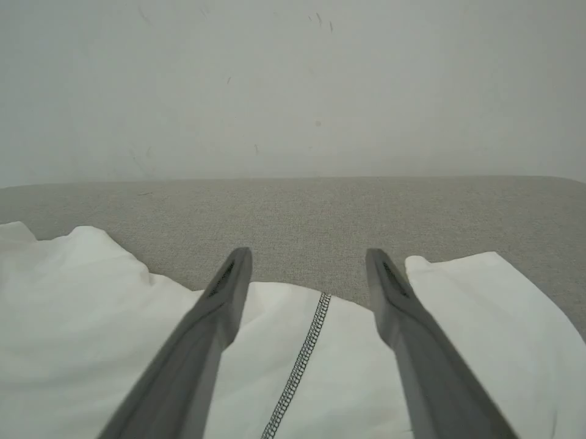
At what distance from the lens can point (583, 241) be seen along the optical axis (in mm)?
313

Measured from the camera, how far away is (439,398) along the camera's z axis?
0.056m

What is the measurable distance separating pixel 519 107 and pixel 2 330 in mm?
768

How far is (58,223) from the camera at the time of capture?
0.407 meters

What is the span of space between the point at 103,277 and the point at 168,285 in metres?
0.072

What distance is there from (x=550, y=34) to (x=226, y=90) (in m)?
0.546

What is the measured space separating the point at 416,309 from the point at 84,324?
0.285m

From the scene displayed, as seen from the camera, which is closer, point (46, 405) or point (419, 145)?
point (46, 405)

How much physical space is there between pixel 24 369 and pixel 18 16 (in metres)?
0.600

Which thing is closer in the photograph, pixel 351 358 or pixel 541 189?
pixel 351 358

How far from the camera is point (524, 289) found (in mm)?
253

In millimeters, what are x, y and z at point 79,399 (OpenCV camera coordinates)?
(-152, 128, 218)

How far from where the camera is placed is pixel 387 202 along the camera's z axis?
0.395 meters

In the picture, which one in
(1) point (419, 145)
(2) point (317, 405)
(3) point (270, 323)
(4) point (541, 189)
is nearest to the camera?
(2) point (317, 405)

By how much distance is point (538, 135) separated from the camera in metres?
0.540

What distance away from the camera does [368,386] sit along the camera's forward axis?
0.206 metres

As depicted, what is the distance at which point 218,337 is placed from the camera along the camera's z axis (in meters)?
0.084

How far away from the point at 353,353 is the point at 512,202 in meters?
0.321

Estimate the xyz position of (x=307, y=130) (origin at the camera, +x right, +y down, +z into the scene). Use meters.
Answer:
(0.029, -0.173, 0.585)

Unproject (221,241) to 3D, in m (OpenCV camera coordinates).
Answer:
(-0.079, 0.025, 0.343)

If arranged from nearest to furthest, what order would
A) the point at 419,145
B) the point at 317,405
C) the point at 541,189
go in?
the point at 317,405 < the point at 541,189 < the point at 419,145

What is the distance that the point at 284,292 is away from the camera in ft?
0.819
